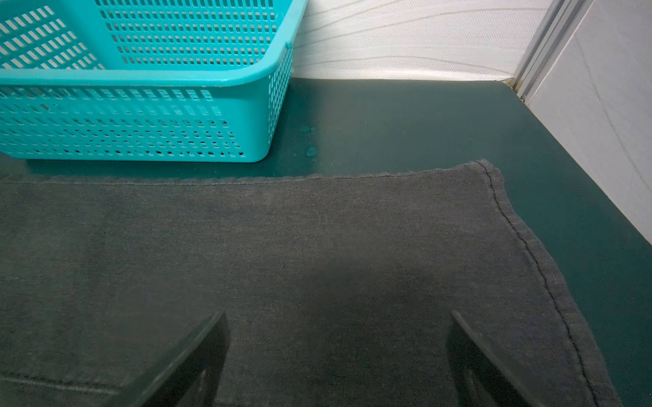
1. Find a teal basket and give the pixel.
x=141, y=81
